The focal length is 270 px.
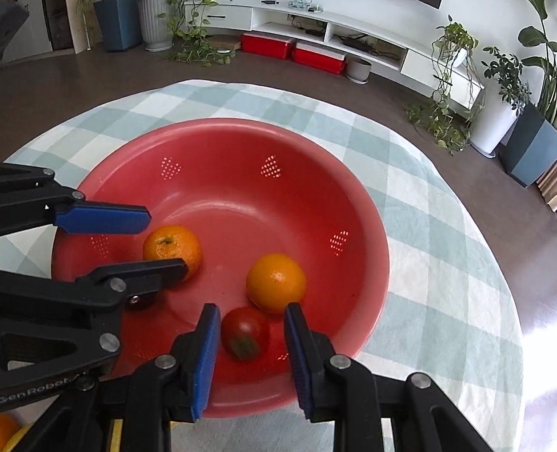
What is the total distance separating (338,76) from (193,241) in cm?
183.1

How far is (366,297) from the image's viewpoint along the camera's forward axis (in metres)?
0.129

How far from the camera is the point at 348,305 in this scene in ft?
0.434

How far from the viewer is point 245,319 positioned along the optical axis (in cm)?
13.2

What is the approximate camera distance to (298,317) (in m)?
0.103

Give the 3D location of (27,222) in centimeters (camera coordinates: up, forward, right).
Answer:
(0.4, 8.8, -11.7)

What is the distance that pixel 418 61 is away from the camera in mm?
1229

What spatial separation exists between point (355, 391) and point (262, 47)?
201.8 centimetres

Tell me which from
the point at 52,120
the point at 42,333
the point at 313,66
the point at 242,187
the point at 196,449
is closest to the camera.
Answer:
the point at 42,333

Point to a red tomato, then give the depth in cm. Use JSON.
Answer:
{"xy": [245, 334], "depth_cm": 12.6}

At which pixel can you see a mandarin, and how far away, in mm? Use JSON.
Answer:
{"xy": [172, 249], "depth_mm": 152}

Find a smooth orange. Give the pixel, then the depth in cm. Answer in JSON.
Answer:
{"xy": [276, 283], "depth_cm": 15.1}

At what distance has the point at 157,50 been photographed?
1.650 m

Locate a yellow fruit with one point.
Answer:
(14,440)

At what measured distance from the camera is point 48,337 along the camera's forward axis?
5.6 cm

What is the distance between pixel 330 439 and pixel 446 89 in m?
1.772

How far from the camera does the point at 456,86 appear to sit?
3.998 ft

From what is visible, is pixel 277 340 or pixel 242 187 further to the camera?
pixel 242 187

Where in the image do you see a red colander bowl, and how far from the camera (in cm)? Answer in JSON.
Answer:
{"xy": [227, 125], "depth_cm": 19.2}

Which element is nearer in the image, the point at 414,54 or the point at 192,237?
the point at 192,237

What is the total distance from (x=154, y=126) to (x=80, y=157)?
0.089m

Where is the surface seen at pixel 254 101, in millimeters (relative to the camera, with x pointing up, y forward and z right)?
(160, 326, -27)
